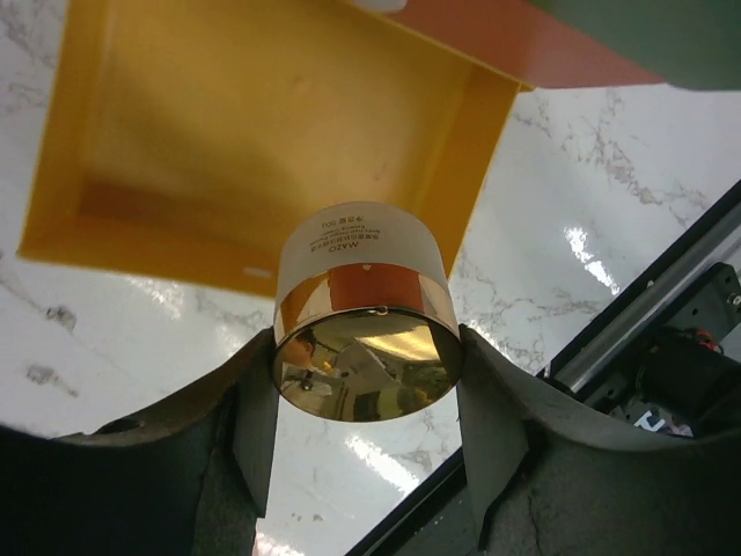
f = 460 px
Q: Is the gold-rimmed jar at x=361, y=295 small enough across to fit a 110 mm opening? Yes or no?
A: Yes
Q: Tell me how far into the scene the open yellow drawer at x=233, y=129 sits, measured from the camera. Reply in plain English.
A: I'd estimate 232 mm.
